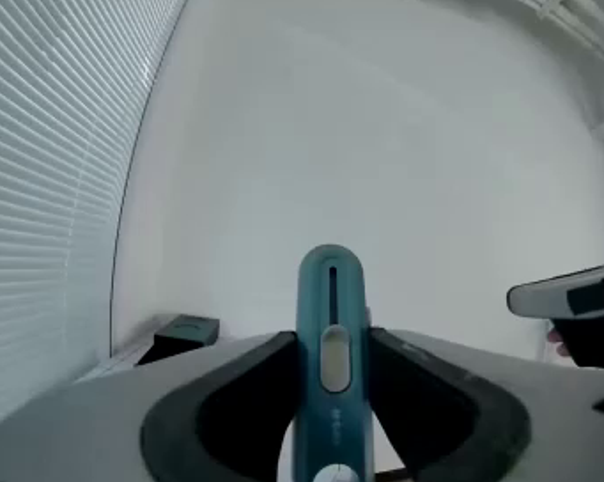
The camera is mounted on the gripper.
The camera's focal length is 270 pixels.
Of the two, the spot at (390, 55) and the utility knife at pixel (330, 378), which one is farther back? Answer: the spot at (390, 55)
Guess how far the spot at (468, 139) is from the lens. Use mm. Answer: ~1124 millimeters
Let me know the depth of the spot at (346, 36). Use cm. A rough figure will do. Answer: ~111 centimeters
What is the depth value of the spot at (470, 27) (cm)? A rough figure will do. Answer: ~120 centimeters
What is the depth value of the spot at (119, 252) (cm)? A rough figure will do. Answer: ~71 centimeters
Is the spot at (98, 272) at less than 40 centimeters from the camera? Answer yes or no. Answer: no
